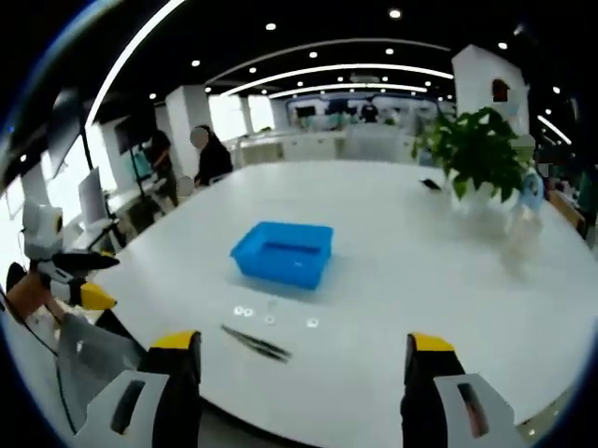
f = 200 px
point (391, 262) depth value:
342 mm.
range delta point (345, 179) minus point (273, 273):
385 mm.
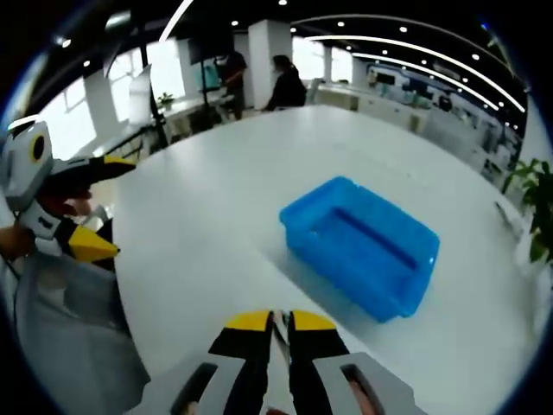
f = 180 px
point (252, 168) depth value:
379 mm.
